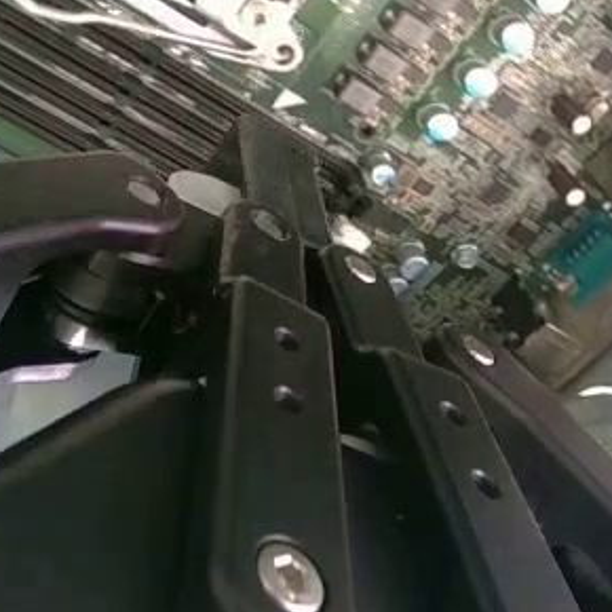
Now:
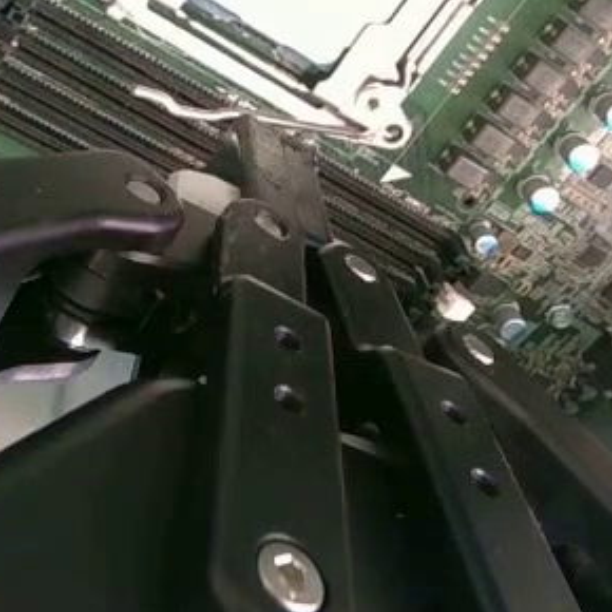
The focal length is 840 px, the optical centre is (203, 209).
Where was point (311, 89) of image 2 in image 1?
[193, 3]
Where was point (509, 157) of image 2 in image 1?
[406, 82]
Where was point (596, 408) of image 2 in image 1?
hidden
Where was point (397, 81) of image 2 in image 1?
out of view
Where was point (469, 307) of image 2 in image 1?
[365, 240]
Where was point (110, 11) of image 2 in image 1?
out of view
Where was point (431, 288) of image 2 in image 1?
[327, 220]
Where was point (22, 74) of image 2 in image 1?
out of view
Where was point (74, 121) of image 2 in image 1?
out of view
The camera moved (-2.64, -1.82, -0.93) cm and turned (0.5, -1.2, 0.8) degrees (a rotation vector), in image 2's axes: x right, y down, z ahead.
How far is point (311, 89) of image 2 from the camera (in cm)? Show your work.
Same point in image 1: (193, 3)
Lens distortion: small
Corrected for the turn = (193, 3) rotated by (-0.5, 1.2, -0.8) degrees = (208, 11)
Disparity in x = 208 − 311 = -103 px
Pixels from centre = 208 − 203 = 5 px
Depth = (focal length × move right − pixels from centre × move ahead) / disparity = (840 × (-2.64) − 5 × (-0.93)) / (-103) = (-2217.6 − (-4.65)) / (-103) = -2212.95 / (-103) = 21.5 cm
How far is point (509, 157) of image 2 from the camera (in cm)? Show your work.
Same point in image 1: (406, 82)
Lens distortion: small
Corrected for the turn = (406, 82) rotated by (-0.5, 1.2, -0.8) degrees = (423, 86)
Disparity in x = 423 − 509 = -86 px
Pixels from centre = 423 − 203 = 220 px
Depth = (focal length × move right − pixels from centre × move ahead) / disparity = (840 × (-2.64) − 220 × (-0.93)) / (-86) = (-2217.6 − (-204.6)) / (-86) = -2013 / (-86) = 23.4 cm
